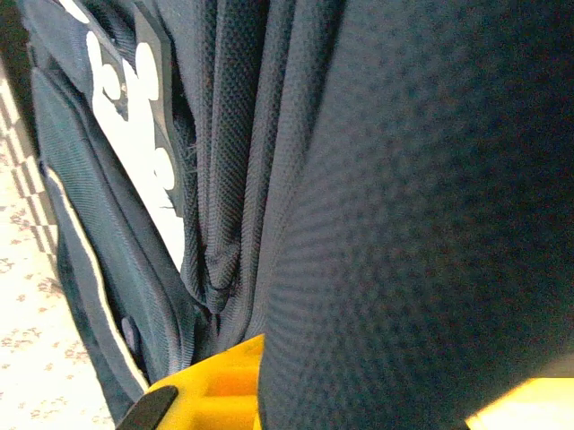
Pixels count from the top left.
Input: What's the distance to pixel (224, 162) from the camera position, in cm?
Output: I'd estimate 9.7 cm.
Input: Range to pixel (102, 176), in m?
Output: 0.181 m or so.
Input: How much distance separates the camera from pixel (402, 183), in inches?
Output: About 1.6 in.
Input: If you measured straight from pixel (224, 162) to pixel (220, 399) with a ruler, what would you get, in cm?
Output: approx 5.9 cm
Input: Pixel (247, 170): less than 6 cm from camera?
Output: No
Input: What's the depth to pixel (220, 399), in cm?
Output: Somewhere near 6.0 cm.
